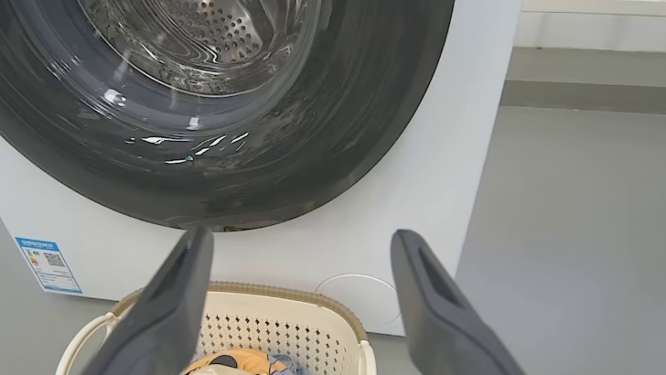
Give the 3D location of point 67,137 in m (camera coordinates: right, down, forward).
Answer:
(-0.257, -0.048, 0.412)

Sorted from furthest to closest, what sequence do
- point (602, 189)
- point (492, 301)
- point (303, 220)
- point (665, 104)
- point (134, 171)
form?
point (665, 104) > point (602, 189) > point (492, 301) > point (303, 220) > point (134, 171)

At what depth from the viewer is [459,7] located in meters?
0.335

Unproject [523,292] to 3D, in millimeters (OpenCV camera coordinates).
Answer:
(263, 146, 666)

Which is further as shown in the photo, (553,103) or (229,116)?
(553,103)

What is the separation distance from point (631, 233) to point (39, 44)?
866 mm

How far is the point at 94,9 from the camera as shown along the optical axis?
1.356ft

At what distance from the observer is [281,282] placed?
0.542 m

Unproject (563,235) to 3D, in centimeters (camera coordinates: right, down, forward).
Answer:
(36.5, 7.6, 76.3)

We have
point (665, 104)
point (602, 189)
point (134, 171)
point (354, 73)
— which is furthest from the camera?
point (665, 104)

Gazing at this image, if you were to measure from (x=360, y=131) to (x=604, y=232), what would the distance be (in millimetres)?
595

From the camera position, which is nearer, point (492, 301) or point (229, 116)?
point (229, 116)

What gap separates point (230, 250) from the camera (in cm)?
51.8

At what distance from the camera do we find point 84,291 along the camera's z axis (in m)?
0.597

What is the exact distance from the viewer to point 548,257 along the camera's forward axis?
2.376 ft

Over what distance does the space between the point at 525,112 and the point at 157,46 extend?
3.032ft

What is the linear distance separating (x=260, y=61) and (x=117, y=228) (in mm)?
268

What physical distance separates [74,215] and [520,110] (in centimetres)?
98.2

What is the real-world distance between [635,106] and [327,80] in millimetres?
1040

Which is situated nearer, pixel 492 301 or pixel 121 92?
pixel 121 92

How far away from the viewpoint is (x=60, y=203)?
499 mm

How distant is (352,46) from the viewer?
0.324m

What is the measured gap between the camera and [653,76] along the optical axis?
1116 millimetres
